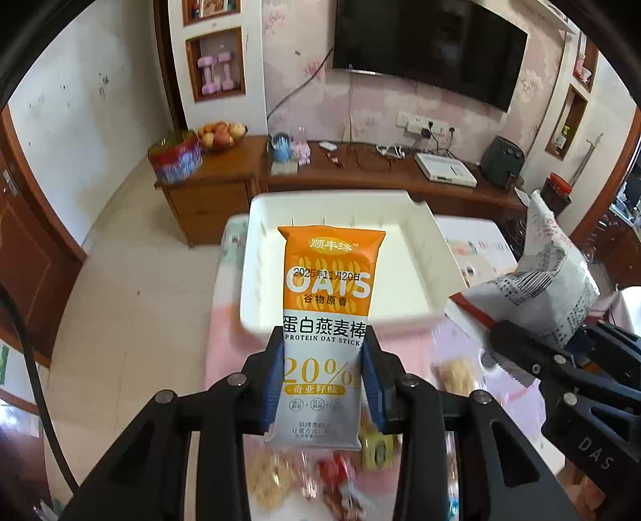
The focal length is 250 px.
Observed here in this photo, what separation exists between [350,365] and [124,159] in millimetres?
2509

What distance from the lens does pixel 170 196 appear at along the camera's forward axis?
3.150 feet

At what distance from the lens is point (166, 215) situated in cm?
144.4

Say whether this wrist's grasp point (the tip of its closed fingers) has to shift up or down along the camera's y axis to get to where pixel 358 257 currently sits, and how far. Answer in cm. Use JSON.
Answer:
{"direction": "up", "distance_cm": 4.1}

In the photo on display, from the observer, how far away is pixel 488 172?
1.175 metres

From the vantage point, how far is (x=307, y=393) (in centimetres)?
10.2

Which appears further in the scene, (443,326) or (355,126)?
(355,126)

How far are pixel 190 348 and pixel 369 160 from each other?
4.163 feet

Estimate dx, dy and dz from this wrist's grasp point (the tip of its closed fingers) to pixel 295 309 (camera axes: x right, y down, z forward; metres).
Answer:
(-0.010, -0.018, -0.022)

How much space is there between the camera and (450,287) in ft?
1.110

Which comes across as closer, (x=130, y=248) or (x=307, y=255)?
(x=307, y=255)

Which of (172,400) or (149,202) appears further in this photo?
(149,202)

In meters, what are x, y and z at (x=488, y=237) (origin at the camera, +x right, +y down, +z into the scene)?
(0.411, -0.082, 0.491)

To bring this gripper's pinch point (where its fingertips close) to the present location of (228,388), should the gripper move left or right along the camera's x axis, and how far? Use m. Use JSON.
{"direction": "left", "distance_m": 0.029}

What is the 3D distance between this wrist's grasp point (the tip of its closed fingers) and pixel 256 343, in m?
0.247

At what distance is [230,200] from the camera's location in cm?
101.8

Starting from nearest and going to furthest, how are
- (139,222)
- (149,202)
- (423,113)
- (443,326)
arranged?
(443,326) < (423,113) < (139,222) < (149,202)

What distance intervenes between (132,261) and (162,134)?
5.748 ft

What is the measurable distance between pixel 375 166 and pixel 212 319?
109.1 cm

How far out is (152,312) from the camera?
103.8 centimetres

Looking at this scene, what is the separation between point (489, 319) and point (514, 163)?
1.543m

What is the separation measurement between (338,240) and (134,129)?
2.623m

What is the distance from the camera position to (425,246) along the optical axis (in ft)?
1.340

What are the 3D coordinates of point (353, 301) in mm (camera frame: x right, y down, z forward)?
(15, 13, 108)

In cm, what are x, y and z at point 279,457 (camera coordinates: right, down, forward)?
(-4.9, 22.9, 23.8)

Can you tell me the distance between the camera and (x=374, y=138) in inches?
49.93

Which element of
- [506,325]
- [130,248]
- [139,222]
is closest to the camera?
[506,325]
